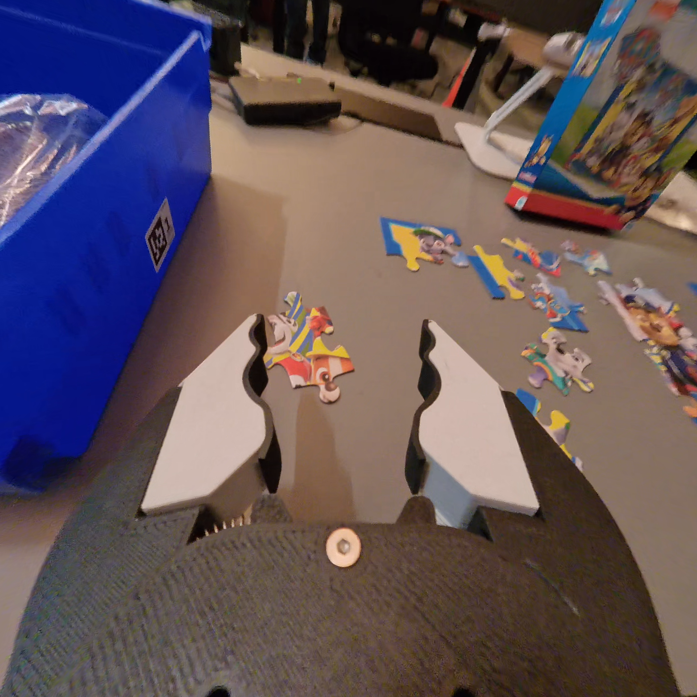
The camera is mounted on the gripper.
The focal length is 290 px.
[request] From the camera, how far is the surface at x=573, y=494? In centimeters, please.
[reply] 6.2 centimeters.
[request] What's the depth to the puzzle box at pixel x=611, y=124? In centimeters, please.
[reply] 31.6 centimeters.
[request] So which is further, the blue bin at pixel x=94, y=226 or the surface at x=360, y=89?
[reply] The surface at x=360, y=89.
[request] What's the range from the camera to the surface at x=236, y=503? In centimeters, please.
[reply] 6.4 centimeters.
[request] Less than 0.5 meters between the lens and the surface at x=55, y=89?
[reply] Yes.
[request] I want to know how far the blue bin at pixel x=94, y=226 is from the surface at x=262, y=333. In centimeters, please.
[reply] 7.9 centimeters.
